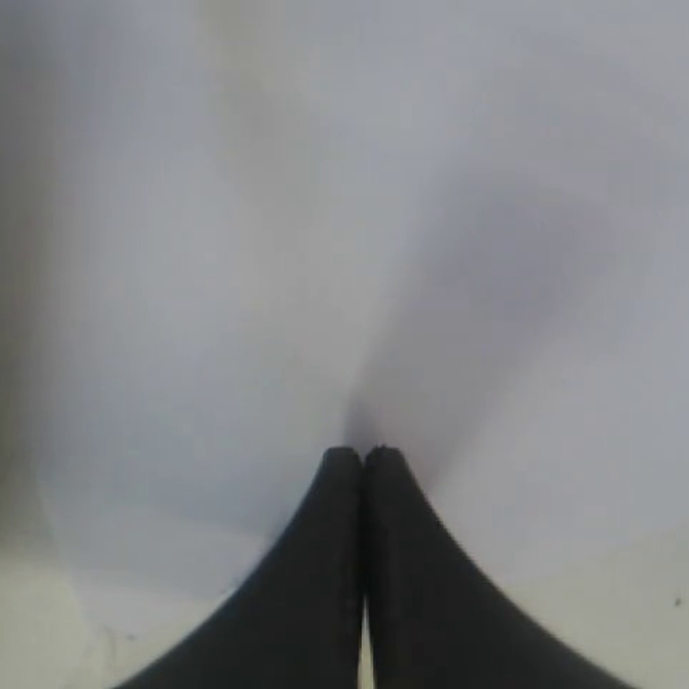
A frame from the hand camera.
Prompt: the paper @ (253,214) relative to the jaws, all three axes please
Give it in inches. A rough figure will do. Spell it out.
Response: Left one inch, up two inches and forward one inch

